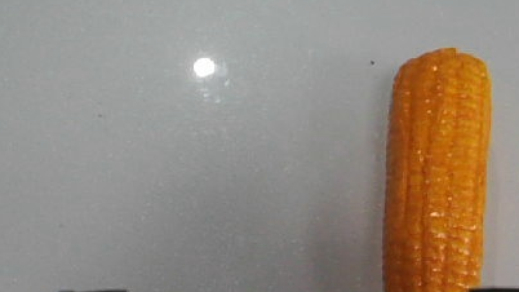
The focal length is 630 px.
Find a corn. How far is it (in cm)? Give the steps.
Location: (440, 101)
Endpoints: (386, 205), (483, 210)
Span in the image = √((483 - 386)² + (210 - 205)²) = 97 px
Physical span ≈ 3.8 cm
Depth = focal length × physical span / span in the image = 630 × 3.8 / 97 = 24.7 cm
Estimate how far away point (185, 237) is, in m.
0.294
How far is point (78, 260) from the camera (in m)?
0.292
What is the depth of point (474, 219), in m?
0.253
